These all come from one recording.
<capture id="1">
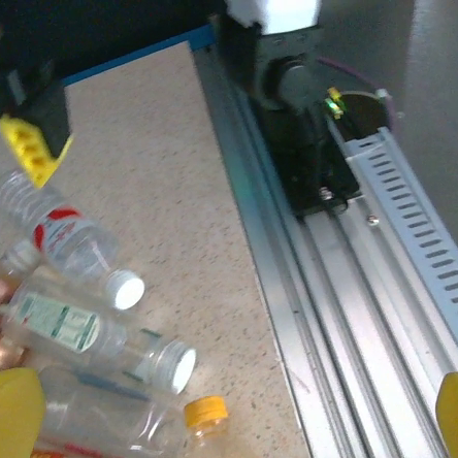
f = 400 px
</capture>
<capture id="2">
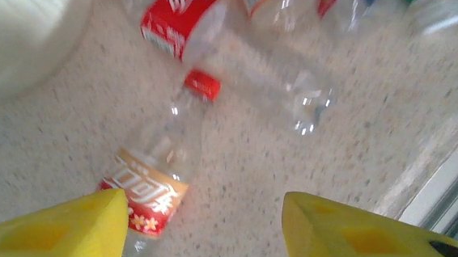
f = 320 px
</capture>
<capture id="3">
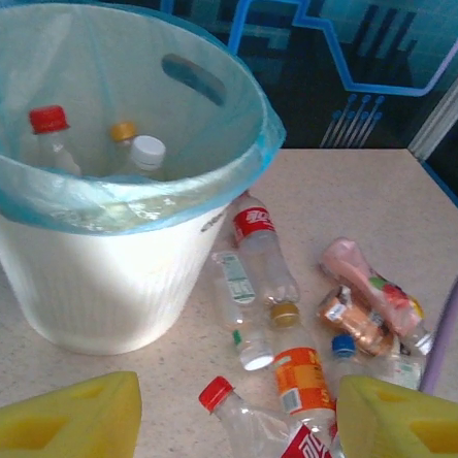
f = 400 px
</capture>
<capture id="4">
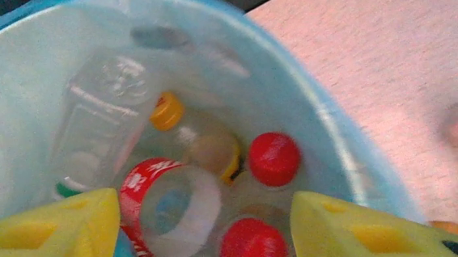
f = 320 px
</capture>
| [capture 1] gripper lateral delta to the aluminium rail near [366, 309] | Right: 4.2 inches. |
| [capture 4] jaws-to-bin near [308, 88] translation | Right: 1.7 inches, up: 0.6 inches, forward: 1.9 inches. |
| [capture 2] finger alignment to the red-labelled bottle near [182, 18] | Left: 0.7 inches, up: 0.5 inches. |
